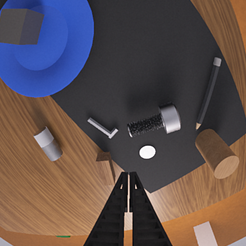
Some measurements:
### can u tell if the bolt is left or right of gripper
Right.

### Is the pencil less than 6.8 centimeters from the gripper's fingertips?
No.

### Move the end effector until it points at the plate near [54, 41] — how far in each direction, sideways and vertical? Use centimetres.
Left: 9.6 centimeters; up: 10.6 centimeters.

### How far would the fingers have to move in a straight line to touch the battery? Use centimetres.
~15.4 centimeters.

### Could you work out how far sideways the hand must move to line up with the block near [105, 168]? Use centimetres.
Left: 3.5 centimeters.

